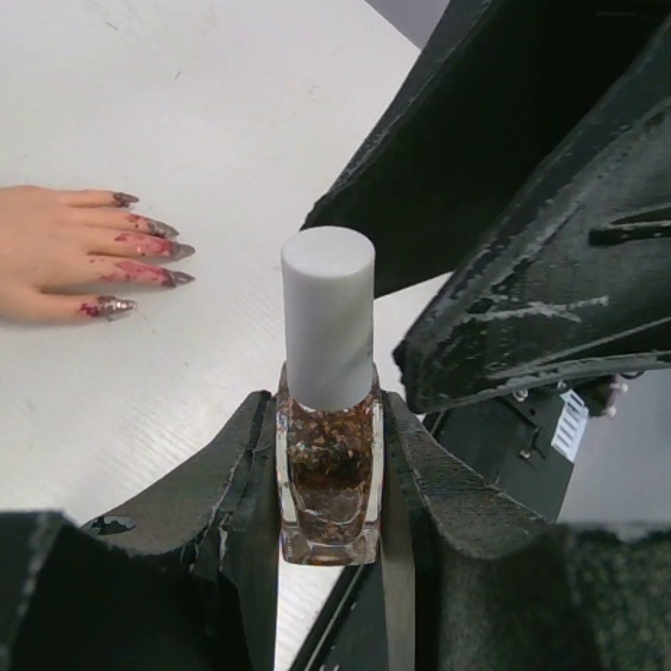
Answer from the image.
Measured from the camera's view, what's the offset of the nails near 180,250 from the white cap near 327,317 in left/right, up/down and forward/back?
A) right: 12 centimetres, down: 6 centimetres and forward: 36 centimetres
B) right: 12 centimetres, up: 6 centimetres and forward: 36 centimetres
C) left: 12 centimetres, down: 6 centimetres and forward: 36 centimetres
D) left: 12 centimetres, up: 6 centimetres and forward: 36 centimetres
D) left: 12 centimetres, up: 6 centimetres and forward: 36 centimetres
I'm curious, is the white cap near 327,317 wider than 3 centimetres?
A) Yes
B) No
B) No
